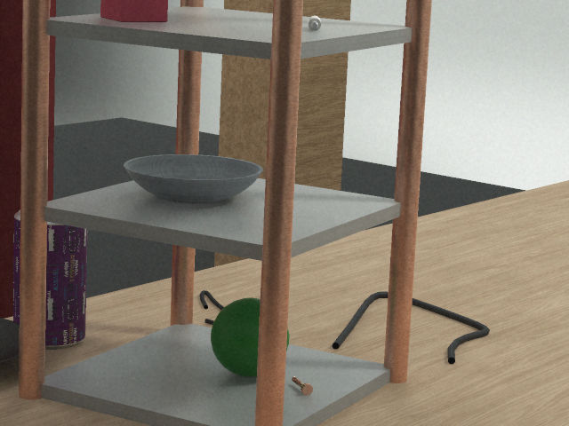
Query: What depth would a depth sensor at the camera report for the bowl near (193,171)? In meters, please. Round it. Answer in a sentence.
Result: The scene depth at the bowl near (193,171) is 1.3 m.
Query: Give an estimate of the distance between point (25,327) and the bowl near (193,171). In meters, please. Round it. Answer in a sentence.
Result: Measured point to point, point (25,327) and the bowl near (193,171) are 0.2 m apart.
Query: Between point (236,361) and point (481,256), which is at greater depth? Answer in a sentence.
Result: Of point (236,361) and point (481,256), the more remote from the camera is point (481,256).
